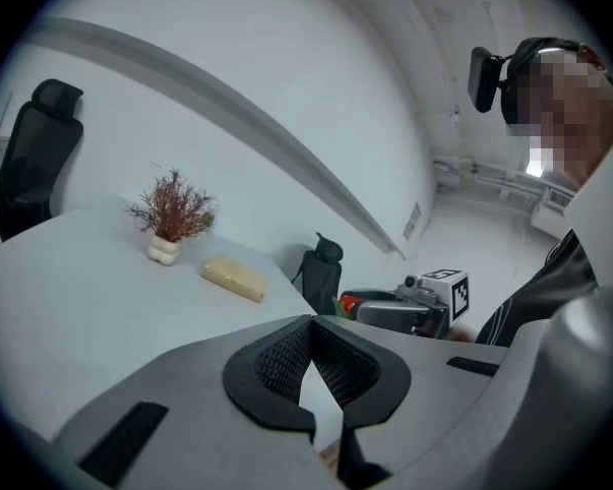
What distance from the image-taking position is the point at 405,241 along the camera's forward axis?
6.803 feet

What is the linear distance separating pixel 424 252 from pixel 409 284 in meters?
2.868

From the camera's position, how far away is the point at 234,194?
2.706 feet

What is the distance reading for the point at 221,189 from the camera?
773 millimetres

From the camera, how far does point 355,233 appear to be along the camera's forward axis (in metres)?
1.573

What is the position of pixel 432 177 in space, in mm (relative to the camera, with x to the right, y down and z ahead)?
(2146, -1145, 2041)

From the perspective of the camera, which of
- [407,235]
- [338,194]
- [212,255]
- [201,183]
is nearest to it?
[212,255]

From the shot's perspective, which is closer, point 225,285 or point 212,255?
point 225,285

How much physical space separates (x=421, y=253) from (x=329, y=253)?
2244 mm

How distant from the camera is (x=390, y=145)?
1203 millimetres

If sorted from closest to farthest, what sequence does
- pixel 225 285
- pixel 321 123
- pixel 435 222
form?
pixel 225 285 → pixel 321 123 → pixel 435 222

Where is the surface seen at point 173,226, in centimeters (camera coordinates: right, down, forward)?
(-36.8, -5.0, 34.6)

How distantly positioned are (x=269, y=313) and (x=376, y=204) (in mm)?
1332

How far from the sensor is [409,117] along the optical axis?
1.219m

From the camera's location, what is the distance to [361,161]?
3.522ft

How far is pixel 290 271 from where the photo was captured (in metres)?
1.268

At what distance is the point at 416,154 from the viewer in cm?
151.6

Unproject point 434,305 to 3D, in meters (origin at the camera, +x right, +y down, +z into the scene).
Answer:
(0.173, 0.083, 0.165)

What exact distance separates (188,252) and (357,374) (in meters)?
0.669

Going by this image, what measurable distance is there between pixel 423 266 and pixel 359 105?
258.9cm

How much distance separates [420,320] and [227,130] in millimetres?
1063

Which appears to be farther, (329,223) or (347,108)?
(329,223)

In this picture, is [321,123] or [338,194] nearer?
[321,123]
